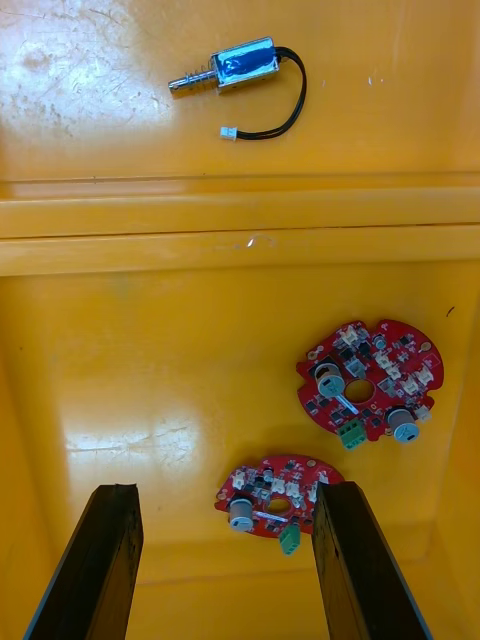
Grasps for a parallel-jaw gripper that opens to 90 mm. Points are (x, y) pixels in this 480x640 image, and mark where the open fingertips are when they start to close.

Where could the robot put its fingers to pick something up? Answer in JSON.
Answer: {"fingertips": [[229, 24], [242, 112]]}

